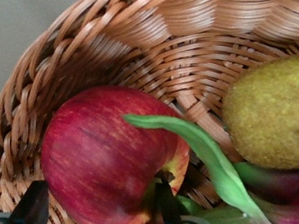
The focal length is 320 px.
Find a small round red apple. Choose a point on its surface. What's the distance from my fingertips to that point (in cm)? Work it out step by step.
Where the fingertips would meet: pixel (100, 210), depth ~ 16.4 cm
Small round red apple: pixel (106, 166), depth ~ 12.9 cm
Forward = object depth - fingertip depth = 12.9 - 16.4 = -3.5 cm
Right of the fingertips ~ 0.4 cm
Down from the fingertips ~ -3.2 cm
Straight-line distance = sqrt(forward**2 + right**2 + down**2) = sqrt((-3.5)**2 + 0.4**2 + (-3.2)**2) = 4.8 cm
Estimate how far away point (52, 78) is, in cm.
15.1
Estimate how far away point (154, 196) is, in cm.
14.8
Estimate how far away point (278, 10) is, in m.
0.14
